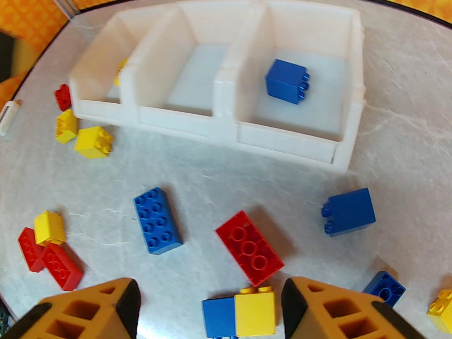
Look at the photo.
If an ultrasonic sensor beside the lens pinged both, which echo would return first: the blue studded plastic brick @ (160, 232) or the dark blue lego @ (384, 286)? the dark blue lego
If the arm must approach the blue studded plastic brick @ (160, 232) from the side without crossing over the red lego @ (246, 243) in the image, should it come from the left or right? left
Suppose someone insists the dark blue lego @ (384, 286) is not farther from the camera than the blue studded plastic brick @ (160, 232). Are they right or wrong? right
Sweeping across the picture rightward, which of the blue studded plastic brick @ (160, 232) or the dark blue lego @ (384, 286) gets touched last? the dark blue lego
To help someone find the red lego @ (246, 243), should I tell them to look left of the dark blue lego @ (384, 286) in the image? yes
